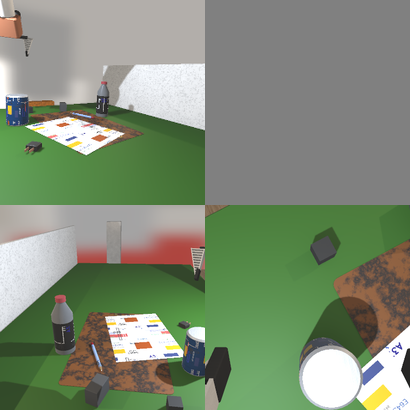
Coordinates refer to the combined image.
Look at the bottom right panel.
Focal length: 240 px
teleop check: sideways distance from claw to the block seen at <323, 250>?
Right by 26 millimetres

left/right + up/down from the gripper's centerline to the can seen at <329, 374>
Right by 25 millimetres; down by 116 millimetres

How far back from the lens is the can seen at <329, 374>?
279 millimetres

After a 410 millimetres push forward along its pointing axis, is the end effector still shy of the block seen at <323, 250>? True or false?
False

